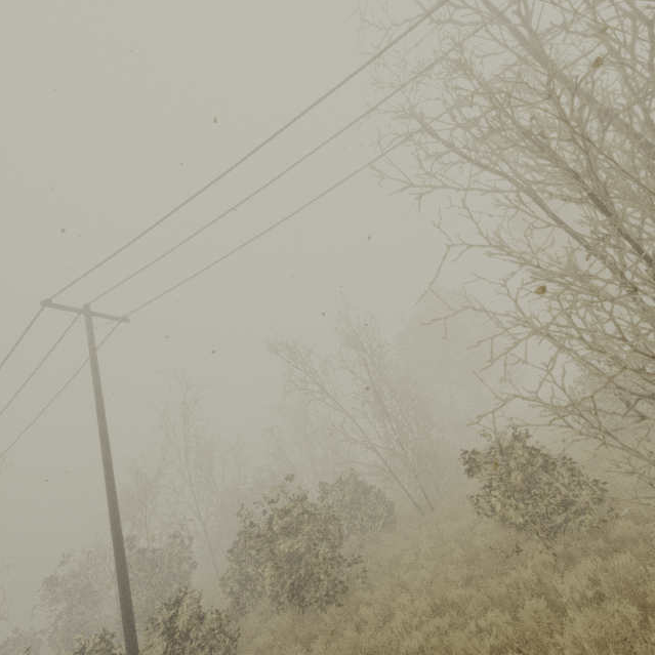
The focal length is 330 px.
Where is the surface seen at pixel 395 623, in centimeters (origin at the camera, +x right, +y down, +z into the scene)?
(142, 621, 688)

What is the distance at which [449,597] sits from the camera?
7106 mm

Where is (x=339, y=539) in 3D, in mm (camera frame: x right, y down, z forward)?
(444, 7619, 11773)

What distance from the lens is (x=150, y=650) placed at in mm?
8134

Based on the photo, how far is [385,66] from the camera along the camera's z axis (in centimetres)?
901

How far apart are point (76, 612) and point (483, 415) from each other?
2386 centimetres

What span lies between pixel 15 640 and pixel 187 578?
11.3 metres

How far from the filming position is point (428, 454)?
1349cm

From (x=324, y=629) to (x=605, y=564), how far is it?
22.9 feet

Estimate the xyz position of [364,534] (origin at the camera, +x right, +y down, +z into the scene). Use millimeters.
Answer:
(1687, 9454, 14972)

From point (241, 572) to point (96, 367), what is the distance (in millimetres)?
9455

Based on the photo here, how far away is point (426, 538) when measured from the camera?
35.9 ft

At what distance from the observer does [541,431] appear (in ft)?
66.3

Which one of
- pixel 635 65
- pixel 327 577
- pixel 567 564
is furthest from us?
pixel 327 577

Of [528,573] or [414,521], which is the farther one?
[414,521]

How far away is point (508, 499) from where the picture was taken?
8197 mm

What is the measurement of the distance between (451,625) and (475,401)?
29.1m

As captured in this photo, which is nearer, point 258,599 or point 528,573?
point 528,573

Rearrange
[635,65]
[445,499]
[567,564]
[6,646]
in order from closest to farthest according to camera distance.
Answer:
[635,65]
[567,564]
[445,499]
[6,646]

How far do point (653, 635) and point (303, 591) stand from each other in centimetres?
981

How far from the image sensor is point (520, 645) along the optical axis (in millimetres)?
5086

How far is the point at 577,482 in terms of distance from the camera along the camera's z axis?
7.47 meters

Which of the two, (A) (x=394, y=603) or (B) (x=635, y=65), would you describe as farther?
(A) (x=394, y=603)
